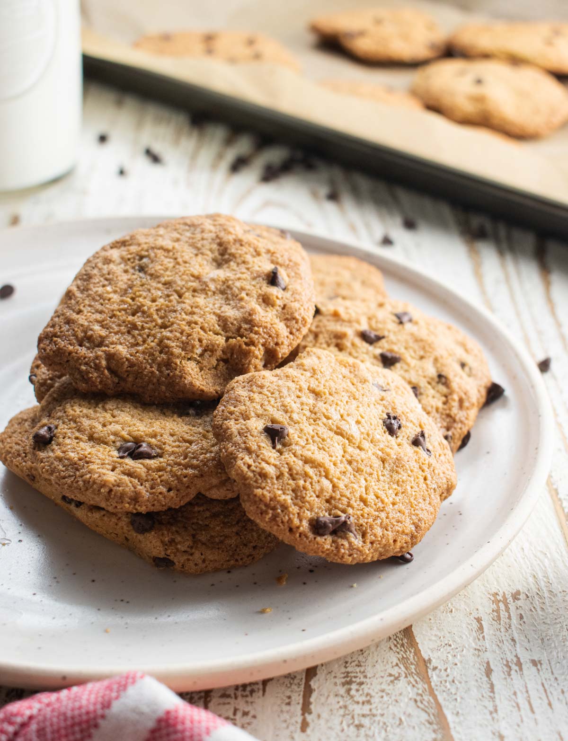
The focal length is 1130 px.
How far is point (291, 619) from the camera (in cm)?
25.9
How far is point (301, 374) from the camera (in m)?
0.285
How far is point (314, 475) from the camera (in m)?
0.264
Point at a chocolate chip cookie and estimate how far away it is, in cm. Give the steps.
Location: (180, 310)
Edges: (38, 349), (309, 274)
Size in the image = sqrt((309 - 38)^2 + (349 - 274)^2) = 281 px
True size ≈ 7.3 cm
Depth = focal length * true size / size in the image = 1130 * 7.3 / 281 = 29.4 cm
